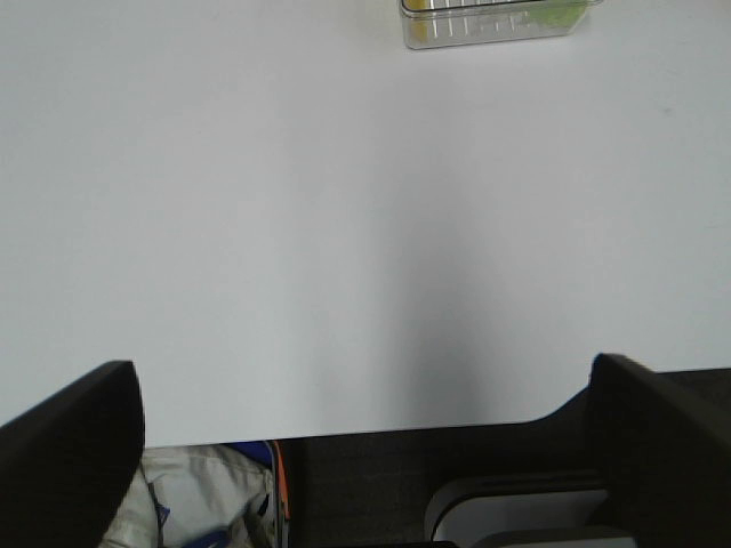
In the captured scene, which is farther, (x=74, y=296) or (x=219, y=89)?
(x=219, y=89)

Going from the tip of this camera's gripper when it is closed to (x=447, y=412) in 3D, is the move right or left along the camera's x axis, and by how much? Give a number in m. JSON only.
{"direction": "right", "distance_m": 0.053}

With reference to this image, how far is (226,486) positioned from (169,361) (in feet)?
0.415

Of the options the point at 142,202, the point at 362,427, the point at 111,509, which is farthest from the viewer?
the point at 142,202

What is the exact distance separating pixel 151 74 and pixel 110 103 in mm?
35

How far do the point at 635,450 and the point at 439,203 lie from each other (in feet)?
0.936

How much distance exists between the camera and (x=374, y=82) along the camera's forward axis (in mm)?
398

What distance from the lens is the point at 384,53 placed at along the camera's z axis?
402 mm

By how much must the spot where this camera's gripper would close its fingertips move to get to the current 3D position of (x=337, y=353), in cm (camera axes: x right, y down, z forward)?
(-1.7, 3.6, 24.3)

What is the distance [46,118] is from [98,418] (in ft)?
1.194

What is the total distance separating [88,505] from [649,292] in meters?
0.355

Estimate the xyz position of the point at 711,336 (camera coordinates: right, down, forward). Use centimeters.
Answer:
(22.0, 5.5, 36.1)

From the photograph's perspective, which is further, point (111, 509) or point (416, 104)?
point (416, 104)

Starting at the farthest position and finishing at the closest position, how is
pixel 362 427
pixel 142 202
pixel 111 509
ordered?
pixel 142 202 > pixel 362 427 > pixel 111 509

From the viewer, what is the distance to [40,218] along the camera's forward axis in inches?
15.09

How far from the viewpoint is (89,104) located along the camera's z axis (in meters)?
0.398

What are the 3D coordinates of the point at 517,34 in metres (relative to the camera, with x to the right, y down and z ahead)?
(0.107, -0.149, 0.395)

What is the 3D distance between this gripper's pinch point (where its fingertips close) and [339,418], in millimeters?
247

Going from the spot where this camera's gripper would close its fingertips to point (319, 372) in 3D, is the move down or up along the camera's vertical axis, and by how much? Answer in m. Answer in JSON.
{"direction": "down", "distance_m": 0.048}

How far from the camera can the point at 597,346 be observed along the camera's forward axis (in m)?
0.361

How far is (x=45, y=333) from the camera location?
369mm

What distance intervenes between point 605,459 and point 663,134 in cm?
33.6

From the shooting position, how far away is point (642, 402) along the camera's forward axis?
0.100 meters

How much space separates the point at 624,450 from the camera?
4.19 inches

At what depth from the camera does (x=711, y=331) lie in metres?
0.361

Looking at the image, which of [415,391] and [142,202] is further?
[142,202]

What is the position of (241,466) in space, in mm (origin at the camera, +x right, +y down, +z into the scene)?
(-95, 171, 444)
